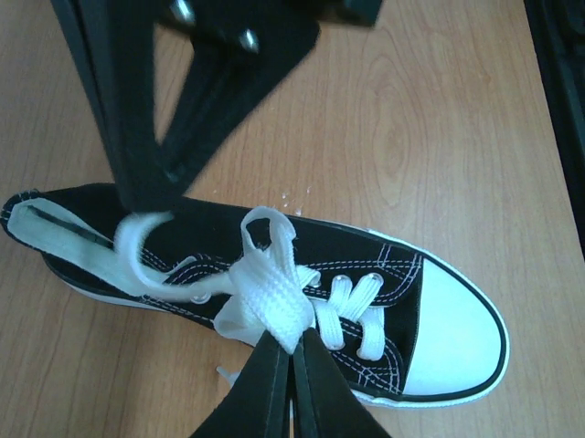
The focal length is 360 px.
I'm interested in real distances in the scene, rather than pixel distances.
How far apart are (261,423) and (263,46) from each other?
9.3cm

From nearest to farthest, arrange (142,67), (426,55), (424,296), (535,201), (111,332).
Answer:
(142,67) → (424,296) → (111,332) → (535,201) → (426,55)

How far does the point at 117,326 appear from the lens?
0.202 meters

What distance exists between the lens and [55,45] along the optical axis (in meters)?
0.259

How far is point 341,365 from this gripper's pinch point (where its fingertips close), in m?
0.088

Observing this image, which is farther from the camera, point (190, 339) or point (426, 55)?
point (426, 55)

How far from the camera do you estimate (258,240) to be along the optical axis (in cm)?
17.5

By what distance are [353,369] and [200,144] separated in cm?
12.6

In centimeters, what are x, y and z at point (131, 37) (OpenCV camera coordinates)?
(-3.5, -4.1, 7.9)

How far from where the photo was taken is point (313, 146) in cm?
25.0

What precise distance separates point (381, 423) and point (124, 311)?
0.158 meters

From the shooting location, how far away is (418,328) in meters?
0.172

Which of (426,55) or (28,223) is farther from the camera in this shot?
(426,55)

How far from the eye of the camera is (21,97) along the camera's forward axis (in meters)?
0.243

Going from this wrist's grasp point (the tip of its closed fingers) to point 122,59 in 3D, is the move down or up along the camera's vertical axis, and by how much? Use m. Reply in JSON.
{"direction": "up", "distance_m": 0.072}

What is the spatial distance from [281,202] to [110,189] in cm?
10.2

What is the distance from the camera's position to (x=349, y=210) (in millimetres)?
237

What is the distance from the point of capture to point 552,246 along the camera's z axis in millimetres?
241

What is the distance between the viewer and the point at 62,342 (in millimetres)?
196

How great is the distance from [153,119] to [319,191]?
0.510ft

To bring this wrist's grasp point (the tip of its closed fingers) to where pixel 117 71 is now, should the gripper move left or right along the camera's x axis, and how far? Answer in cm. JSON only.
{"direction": "left", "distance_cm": 4.1}

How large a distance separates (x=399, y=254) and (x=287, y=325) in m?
0.129

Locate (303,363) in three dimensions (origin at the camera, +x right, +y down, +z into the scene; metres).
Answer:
(0.003, 0.029, 0.073)

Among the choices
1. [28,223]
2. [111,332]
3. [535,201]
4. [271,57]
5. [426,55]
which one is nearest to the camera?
[271,57]

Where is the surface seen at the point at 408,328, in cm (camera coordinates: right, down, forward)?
(5.7, 5.2, 17.1)

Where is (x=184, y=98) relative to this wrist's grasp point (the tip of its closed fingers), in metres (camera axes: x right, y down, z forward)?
(-0.037, -0.077, 0.028)

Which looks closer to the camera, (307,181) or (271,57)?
(271,57)
